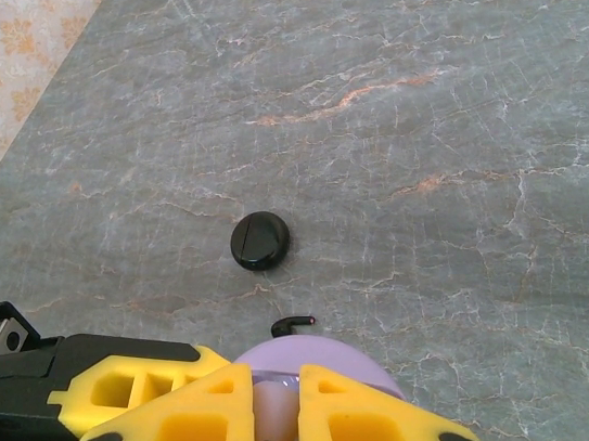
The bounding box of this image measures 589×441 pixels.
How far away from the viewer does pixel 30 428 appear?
103mm

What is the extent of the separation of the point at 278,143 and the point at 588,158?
0.772ft

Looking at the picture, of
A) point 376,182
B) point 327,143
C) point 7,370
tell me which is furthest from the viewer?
point 327,143

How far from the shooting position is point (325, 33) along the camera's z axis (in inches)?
16.68

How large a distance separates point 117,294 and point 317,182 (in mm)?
211

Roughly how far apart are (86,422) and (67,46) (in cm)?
72.9

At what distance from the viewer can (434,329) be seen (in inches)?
10.95

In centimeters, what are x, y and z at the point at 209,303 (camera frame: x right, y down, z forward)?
(-7.0, 6.9, 34.7)

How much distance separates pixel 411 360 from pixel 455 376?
0.03 metres

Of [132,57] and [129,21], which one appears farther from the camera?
[129,21]

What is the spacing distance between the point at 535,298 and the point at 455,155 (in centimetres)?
11.6

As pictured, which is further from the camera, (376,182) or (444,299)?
(376,182)

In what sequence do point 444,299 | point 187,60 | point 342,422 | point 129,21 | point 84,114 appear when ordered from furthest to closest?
point 129,21
point 84,114
point 187,60
point 444,299
point 342,422

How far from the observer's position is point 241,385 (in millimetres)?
79

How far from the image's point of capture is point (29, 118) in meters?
0.57

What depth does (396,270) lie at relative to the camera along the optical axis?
30.3cm

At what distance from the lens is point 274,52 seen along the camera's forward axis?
43.9cm

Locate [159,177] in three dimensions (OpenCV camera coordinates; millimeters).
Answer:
(-137, -44, 427)

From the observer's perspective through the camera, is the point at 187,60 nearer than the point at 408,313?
No

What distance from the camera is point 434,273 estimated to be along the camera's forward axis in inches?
11.53

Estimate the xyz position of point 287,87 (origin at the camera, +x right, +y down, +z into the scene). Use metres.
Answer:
(-0.007, -0.129, 0.412)

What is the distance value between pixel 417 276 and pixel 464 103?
0.14 meters

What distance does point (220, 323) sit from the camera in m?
0.34
